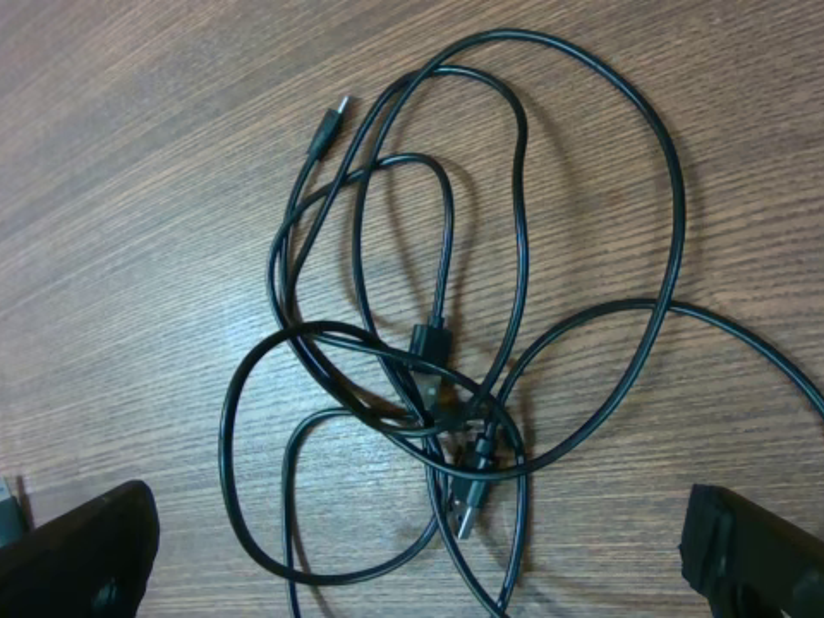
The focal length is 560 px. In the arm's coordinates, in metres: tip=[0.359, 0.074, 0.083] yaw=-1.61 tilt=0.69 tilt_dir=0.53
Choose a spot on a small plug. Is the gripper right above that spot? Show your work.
Small plug: pixel (471, 490)
Going straight down, the gripper lands at: (544, 456)
Error right in the picture ≈ -0.025 m
Error up in the picture ≈ -0.012 m
Picture right, in the arm's axes = (cos(yaw), sin(yaw)) = (cos(-1.61), sin(-1.61)) = (-0.039, -0.999)
Picture up, in the arm's axes = (-sin(yaw), cos(yaw)) = (0.999, -0.039)
Move = error right * picture right + error up * picture up = -0.025 * (-0.039, -0.999) + (-0.012) * (0.999, -0.039) = (-0.011, 0.025) m
Goal = tip + move = (0.359, 0.074) + (-0.011, 0.025) = (0.348, 0.099) m
Length of the move = sqrt((-0.011)^2 + 0.025^2) = 0.027 m
Lined up (within 0.02 m)? 0.027 >= 0.02, so no
